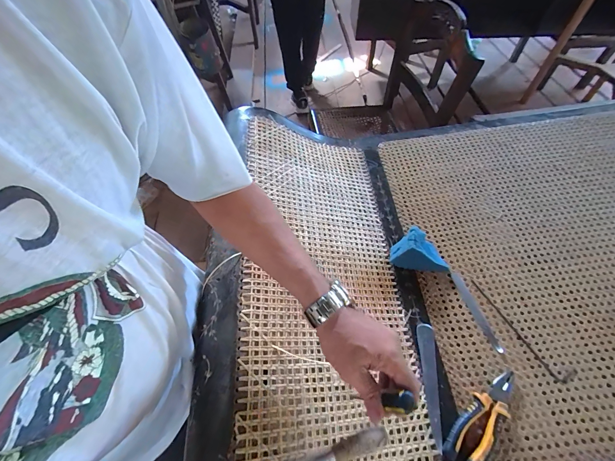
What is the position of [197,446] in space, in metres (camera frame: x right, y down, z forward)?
(-0.136, 0.266, 0.349)

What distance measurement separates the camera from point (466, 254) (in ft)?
1.90

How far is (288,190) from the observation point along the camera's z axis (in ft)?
1.92

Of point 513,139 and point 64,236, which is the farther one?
point 513,139

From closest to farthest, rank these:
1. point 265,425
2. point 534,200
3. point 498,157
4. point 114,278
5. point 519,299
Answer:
point 114,278 → point 265,425 → point 519,299 → point 534,200 → point 498,157

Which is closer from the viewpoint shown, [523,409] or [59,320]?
[59,320]

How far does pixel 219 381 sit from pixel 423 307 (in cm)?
37.6

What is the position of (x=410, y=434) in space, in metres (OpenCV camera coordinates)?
(0.156, 0.309, 0.429)

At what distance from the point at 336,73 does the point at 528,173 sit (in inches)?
85.46

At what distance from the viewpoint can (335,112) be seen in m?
1.40

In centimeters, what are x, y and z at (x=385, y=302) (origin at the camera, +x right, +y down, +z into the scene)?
(14.7, 13.4, 53.1)

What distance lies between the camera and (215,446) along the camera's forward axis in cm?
34.3

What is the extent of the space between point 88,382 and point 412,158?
2.418ft

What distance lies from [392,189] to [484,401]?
445mm

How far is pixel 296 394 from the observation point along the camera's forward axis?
392 mm

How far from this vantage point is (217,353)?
1.300 feet

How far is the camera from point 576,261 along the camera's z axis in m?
0.55

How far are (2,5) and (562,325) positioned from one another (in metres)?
0.73

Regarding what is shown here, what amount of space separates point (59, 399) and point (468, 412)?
20.10 inches

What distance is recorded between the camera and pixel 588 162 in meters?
0.67

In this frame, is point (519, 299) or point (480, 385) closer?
point (480, 385)

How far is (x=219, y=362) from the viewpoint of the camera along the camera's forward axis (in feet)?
1.28

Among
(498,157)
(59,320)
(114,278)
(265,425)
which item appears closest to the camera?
(59,320)
